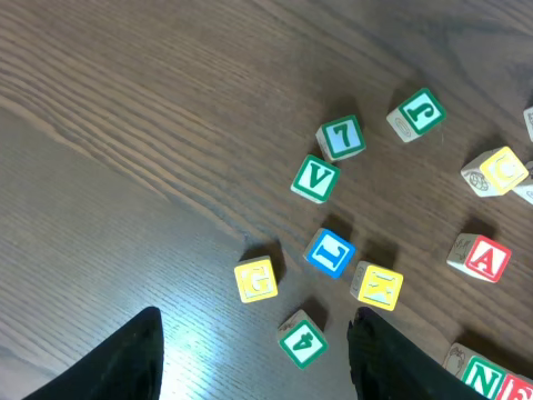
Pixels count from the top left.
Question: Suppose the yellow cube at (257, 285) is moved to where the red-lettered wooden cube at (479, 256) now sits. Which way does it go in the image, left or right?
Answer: right

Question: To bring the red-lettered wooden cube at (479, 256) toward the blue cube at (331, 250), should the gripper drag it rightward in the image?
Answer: no

